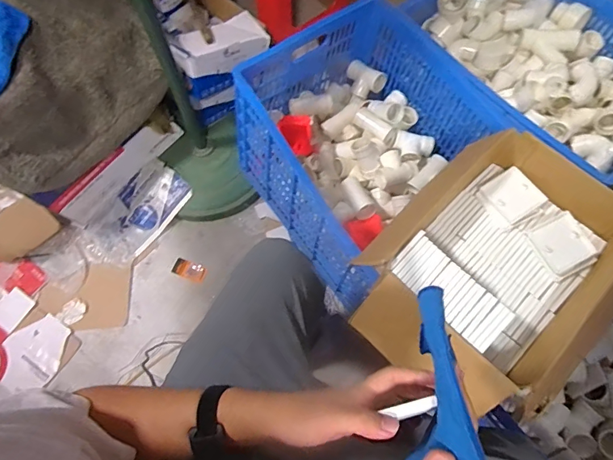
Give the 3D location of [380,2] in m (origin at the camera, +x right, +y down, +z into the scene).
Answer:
(0.188, -0.577, 1.066)

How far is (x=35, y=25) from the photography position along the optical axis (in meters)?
0.913

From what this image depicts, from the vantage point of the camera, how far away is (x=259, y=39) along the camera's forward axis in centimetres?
116.5

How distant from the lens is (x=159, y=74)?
1.081 meters

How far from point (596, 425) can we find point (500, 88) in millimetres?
844

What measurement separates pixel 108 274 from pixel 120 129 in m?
0.397

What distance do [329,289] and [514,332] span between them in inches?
22.17

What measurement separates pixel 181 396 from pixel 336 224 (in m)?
0.621

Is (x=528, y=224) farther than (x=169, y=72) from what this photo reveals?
No

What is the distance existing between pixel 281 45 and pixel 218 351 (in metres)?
0.733

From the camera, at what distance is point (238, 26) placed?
116.6 centimetres

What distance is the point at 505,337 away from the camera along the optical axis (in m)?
0.663

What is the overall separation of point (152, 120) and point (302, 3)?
0.817 meters

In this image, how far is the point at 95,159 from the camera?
43.15 inches

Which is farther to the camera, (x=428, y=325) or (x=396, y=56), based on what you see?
(x=396, y=56)

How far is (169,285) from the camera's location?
1186 millimetres

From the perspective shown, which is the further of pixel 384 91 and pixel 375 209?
pixel 384 91

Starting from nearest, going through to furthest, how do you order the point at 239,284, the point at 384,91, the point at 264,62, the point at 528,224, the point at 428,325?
the point at 428,325 < the point at 239,284 < the point at 528,224 < the point at 264,62 < the point at 384,91

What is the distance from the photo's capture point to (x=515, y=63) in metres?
1.121

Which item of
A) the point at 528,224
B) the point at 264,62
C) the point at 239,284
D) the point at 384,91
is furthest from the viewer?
the point at 384,91

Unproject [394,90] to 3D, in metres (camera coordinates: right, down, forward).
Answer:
(0.252, -0.398, 1.201)

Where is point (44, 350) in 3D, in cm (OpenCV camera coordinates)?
(-67.6, 31.0, 108.5)

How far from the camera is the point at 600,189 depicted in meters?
0.698
